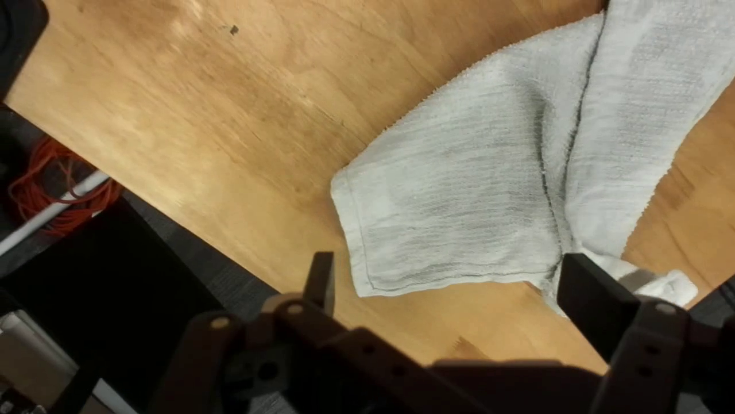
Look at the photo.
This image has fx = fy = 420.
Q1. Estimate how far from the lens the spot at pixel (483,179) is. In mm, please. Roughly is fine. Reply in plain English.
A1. From the viewpoint of this photo, the spot at pixel (483,179) is 333 mm away.

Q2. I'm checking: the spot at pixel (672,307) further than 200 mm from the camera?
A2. No.

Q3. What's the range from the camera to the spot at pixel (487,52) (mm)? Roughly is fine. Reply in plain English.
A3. The picture puts the spot at pixel (487,52) at a depth of 305 mm.

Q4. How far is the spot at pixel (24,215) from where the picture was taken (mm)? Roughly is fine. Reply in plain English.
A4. Seen from the camera, the spot at pixel (24,215) lies at a depth of 1124 mm.

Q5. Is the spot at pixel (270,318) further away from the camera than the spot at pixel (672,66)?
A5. No.

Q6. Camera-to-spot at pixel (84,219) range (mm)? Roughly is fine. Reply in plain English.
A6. The spot at pixel (84,219) sits 1161 mm from the camera.

